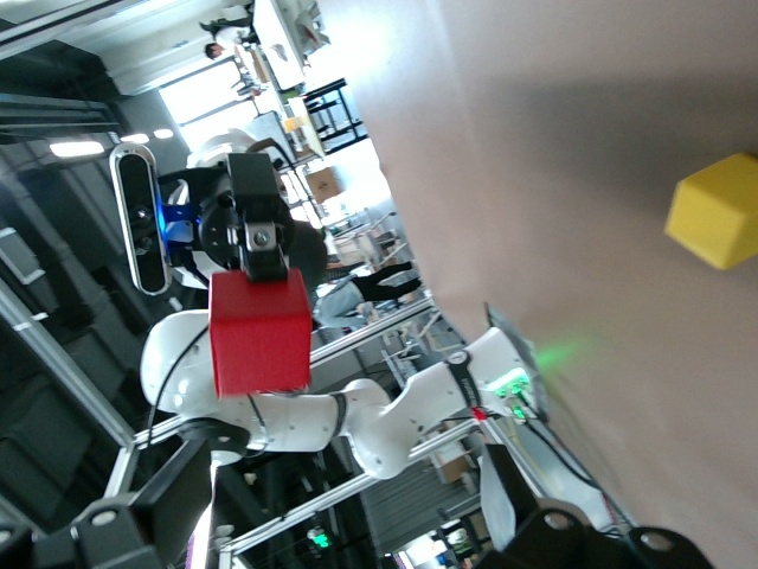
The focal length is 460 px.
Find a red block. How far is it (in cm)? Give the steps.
Position in the image: (258, 319)
Edges: (259, 282), (262, 391)
Size in the image = sqrt((262 - 259)^2 + (391 - 282)^2) = 109 px
True size ≈ 7.7 cm
Distance from the camera = focal length * true size / size in the image = 460 * 7.7 / 109 = 32.5 cm
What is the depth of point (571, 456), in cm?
93.2
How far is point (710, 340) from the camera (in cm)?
41.6
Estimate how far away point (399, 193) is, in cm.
137.9
